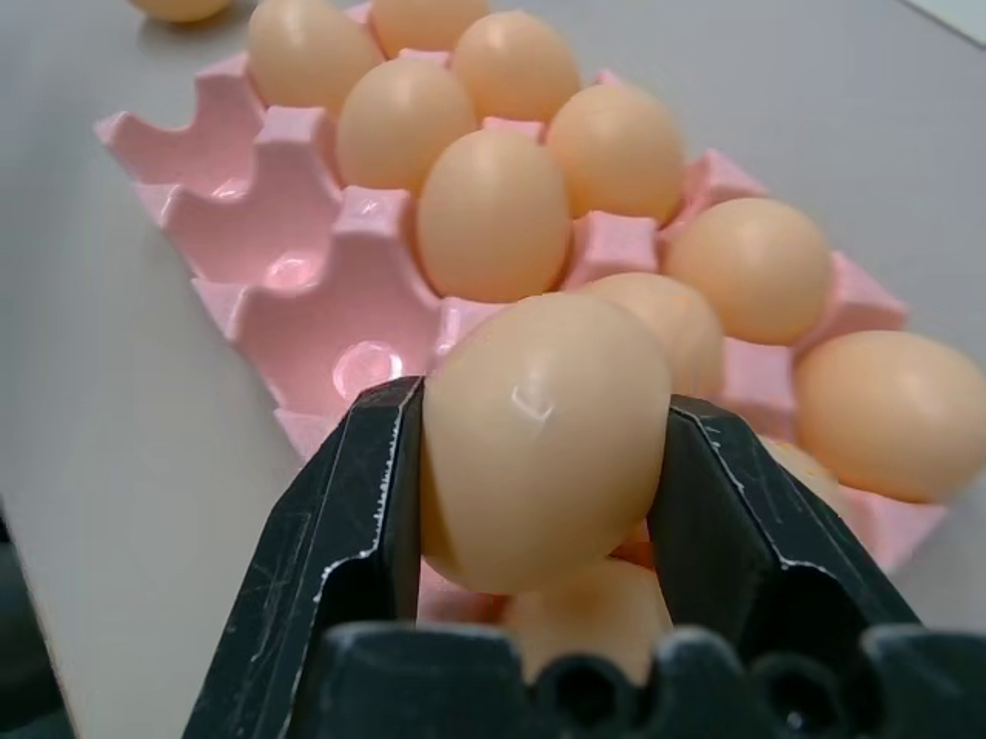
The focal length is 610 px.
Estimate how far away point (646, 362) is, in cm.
8.6
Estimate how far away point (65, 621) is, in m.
0.149
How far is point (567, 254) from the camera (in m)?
0.164
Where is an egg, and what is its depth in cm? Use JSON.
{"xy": [546, 419], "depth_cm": 7.8}
